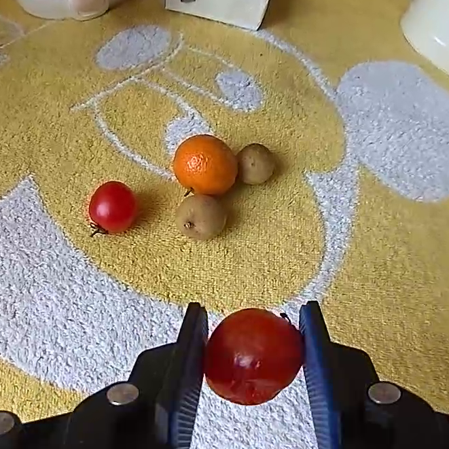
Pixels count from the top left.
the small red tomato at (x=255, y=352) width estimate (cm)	2.5
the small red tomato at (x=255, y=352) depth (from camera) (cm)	10.5
